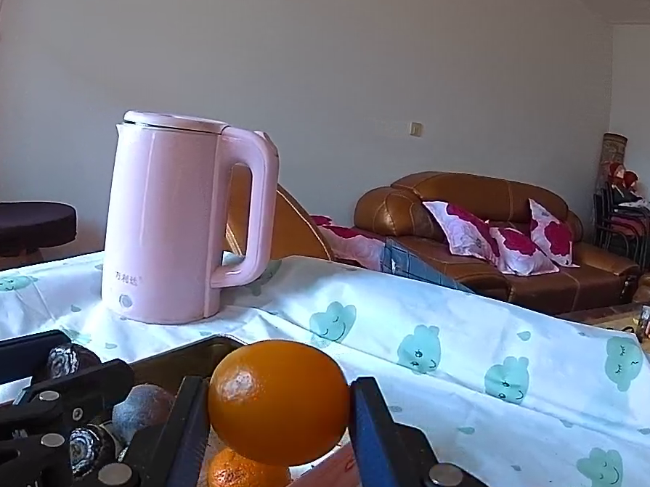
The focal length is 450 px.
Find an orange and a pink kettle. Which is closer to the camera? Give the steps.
Orange: at (279, 397), depth ≈ 10.6 cm
Pink kettle: at (167, 273), depth ≈ 44.9 cm
Compare the depths: 10.6 < 44.9
Closer: orange
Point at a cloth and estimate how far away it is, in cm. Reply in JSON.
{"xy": [478, 374], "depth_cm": 37.9}
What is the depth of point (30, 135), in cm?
192.2
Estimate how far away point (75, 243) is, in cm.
215.0
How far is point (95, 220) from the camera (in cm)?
216.2
